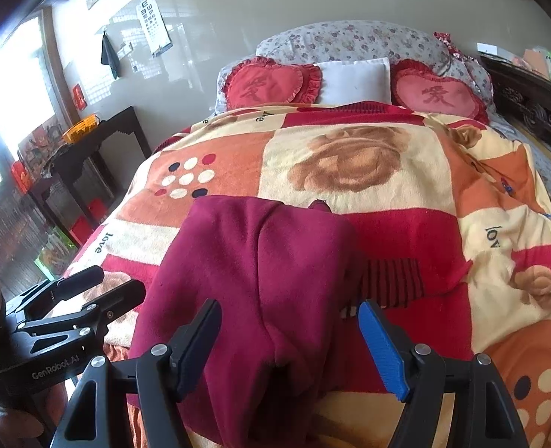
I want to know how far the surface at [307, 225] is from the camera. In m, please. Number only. 0.20
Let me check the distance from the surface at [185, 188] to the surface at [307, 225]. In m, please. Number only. 0.32
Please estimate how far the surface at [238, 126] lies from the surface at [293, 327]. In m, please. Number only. 0.47
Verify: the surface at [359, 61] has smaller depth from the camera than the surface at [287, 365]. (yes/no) No.
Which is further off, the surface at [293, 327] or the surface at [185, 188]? surface at [185, 188]
